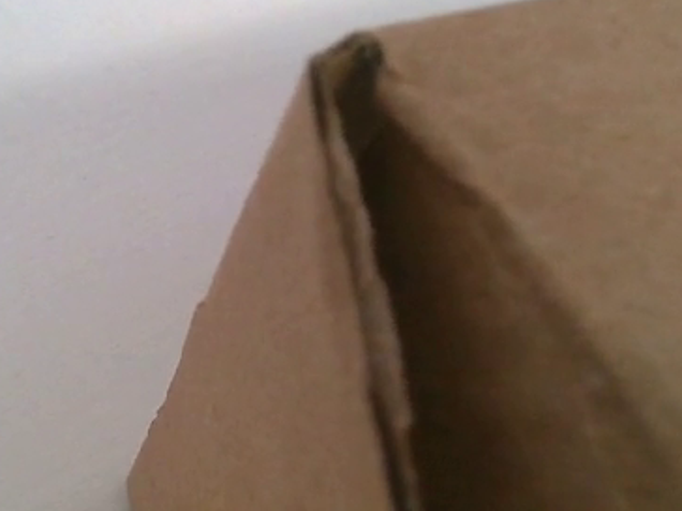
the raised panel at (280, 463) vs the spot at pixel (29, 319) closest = the raised panel at (280, 463)
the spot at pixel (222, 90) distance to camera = 15.8 cm
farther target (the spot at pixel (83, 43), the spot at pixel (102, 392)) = the spot at pixel (83, 43)
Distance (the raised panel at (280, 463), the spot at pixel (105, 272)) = 8.2 cm
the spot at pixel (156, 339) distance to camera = 12.9 cm
